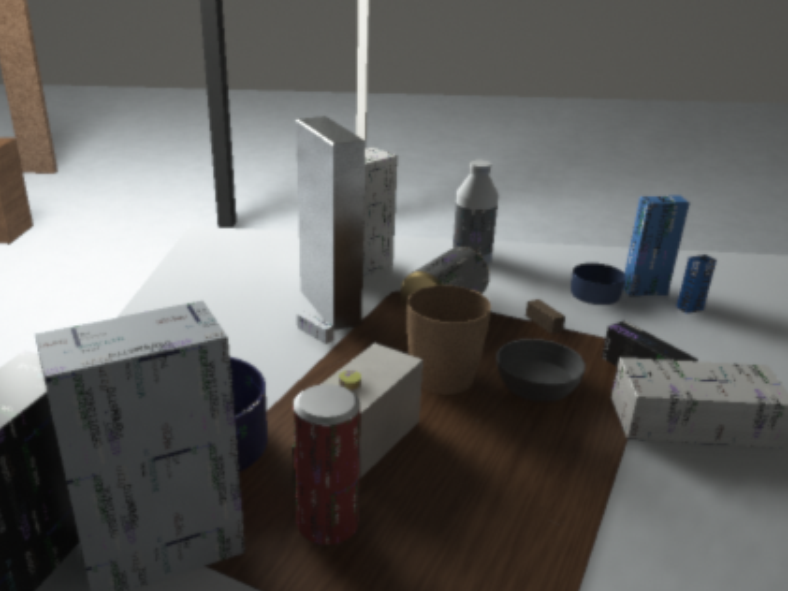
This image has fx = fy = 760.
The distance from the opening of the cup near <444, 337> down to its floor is 3.5 inches.
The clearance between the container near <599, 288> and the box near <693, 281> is 2.7 inches.
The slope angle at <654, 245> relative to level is 90 degrees.
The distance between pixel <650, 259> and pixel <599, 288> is 3.3 inches.
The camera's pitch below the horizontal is 27 degrees.
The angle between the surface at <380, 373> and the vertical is 90 degrees.
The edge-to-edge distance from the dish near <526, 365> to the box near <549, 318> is 2.8 inches.
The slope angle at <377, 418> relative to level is 90 degrees.
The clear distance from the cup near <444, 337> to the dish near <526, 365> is 0.7 inches.
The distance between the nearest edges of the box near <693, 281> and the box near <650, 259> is 1.3 inches.
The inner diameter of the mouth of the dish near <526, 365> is 3.6 inches.
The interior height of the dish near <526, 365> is 0.9 inches.
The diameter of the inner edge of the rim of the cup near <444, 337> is 3.4 inches.
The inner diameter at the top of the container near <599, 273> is 2.6 inches.
